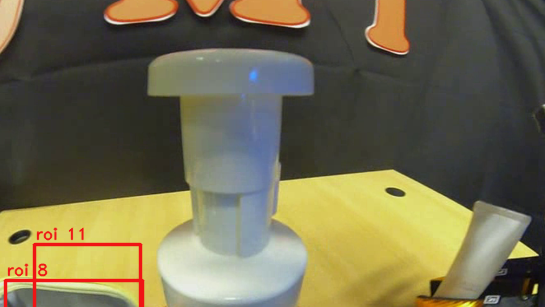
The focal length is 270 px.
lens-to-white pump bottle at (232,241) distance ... 7.2 cm.
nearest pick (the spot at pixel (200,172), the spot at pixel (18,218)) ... The spot at pixel (200,172).
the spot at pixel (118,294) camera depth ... 19.7 cm.
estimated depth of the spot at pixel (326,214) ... 49.3 cm.
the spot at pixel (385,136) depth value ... 68.8 cm.
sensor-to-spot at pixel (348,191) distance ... 60.1 cm.
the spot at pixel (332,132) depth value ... 62.4 cm.
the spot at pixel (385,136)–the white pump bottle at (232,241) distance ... 70.4 cm.
